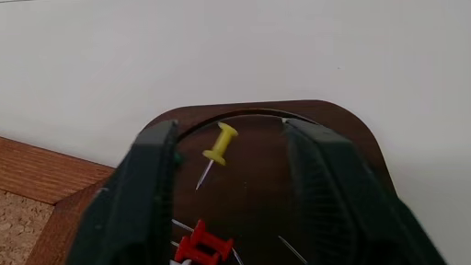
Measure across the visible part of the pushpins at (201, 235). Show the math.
Actual size ~ 2.2 cm
Edges: (181, 223), (229, 252)
Size in pixels = sqrt((229 - 181)**2 + (252 - 223)**2) = 56 px
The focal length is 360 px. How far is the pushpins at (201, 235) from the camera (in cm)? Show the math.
Depth = focal length * actual size / size in pixels = 360 * 2.2 / 56 = 14.1 cm
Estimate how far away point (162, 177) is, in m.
0.068
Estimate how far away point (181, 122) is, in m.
0.174
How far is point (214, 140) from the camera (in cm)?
16.7
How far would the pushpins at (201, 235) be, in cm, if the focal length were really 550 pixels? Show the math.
Depth = focal length * actual size / size in pixels = 550 * 2.2 / 56 = 21.6 cm
